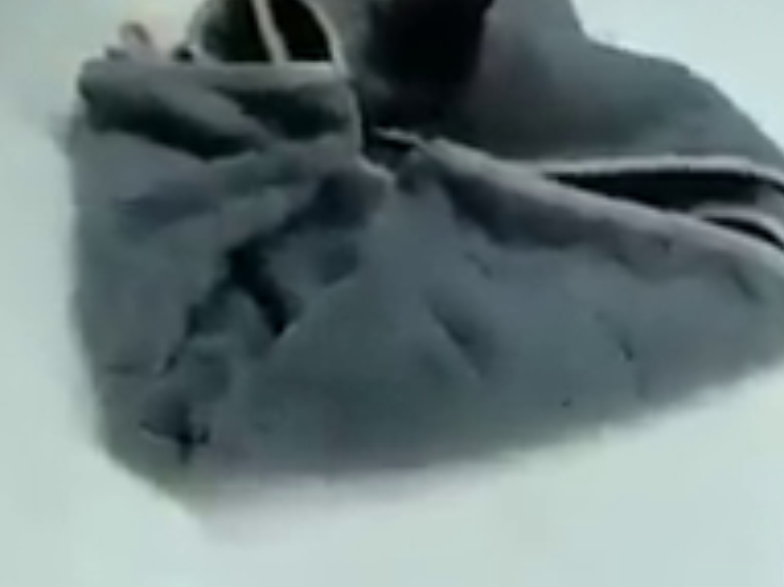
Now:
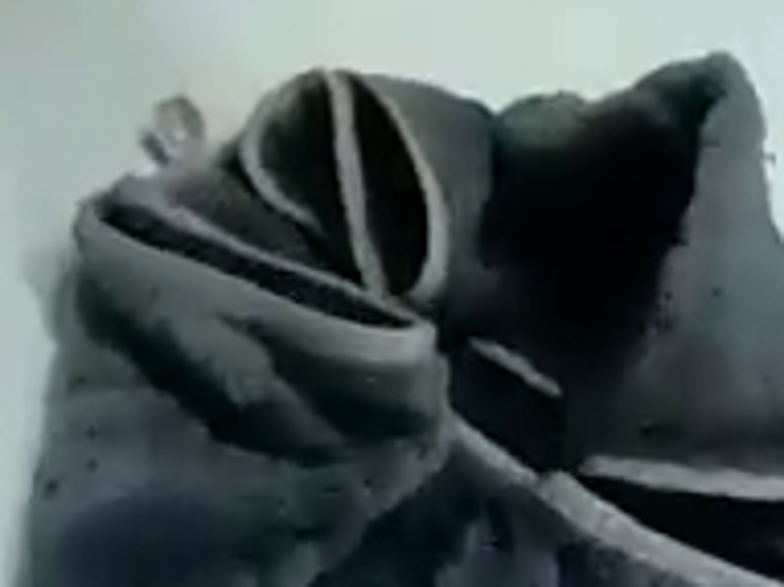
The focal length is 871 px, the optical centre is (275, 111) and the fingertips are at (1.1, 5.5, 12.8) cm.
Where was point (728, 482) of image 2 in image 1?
[565, 165]
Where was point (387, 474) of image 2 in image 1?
[325, 151]
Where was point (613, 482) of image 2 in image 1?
[476, 146]
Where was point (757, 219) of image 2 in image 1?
[559, 4]
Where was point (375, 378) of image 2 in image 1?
[305, 93]
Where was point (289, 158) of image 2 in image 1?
[224, 42]
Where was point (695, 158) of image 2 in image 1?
out of view
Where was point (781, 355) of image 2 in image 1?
[588, 82]
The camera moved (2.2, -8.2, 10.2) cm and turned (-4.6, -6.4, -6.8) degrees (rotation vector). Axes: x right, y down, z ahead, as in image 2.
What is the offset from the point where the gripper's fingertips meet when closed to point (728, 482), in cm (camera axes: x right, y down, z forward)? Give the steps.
Match in image 1: (565, 165)
Lens distortion: too large to triangulate
Depth by eye ≈ 17.9 cm
Right of the camera ≈ 11.1 cm
Down from the camera ≈ 9.1 cm
From the fingertips = (right, down, depth) - fingertips = (11.1, 9.1, 17.9) - (1.1, 5.5, 12.8) = (10.0, 3.6, 5.1) cm
Between the fingers? no
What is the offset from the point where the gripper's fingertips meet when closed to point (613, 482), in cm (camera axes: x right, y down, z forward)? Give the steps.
Match in image 1: (476, 146)
Lens distortion: too large to triangulate
Depth by eye ≈ 18.7 cm
Right of the camera ≈ 8.2 cm
Down from the camera ≈ 9.0 cm
From the fingertips = (right, down, depth) - fingertips = (8.2, 9.0, 18.7) - (1.1, 5.5, 12.8) = (7.1, 3.5, 5.9) cm
Between the fingers? no
